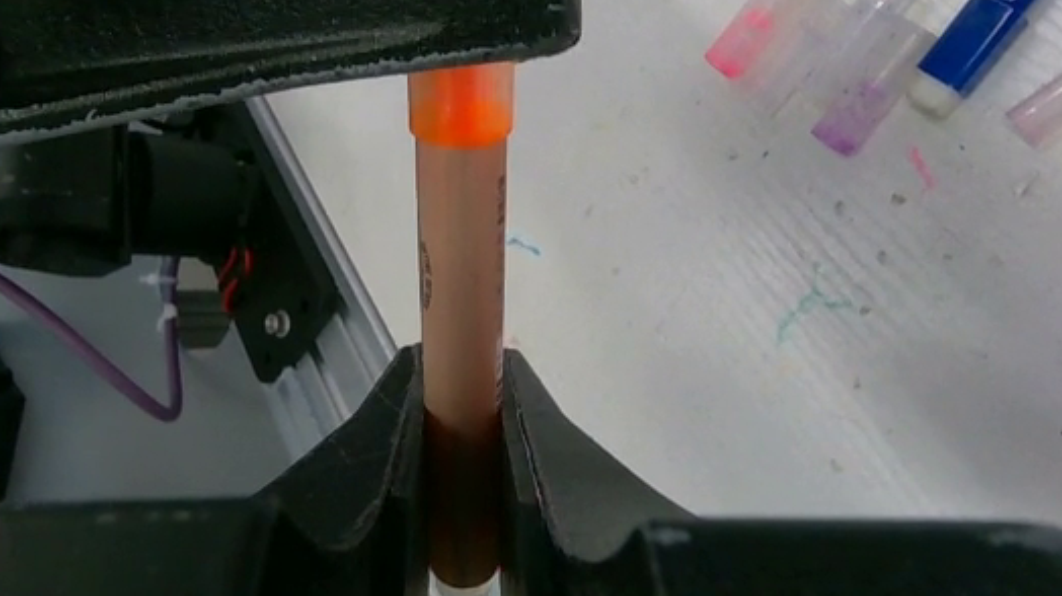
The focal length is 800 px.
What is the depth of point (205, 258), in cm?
41.4
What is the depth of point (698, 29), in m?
0.26
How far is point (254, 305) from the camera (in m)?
0.41
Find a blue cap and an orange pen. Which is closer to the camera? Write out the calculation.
Blue cap: pixel (985, 27), depth ≈ 19.4 cm
Orange pen: pixel (463, 106), depth ≈ 9.0 cm
Depths: 9.0 < 19.4
Closer to the camera: orange pen
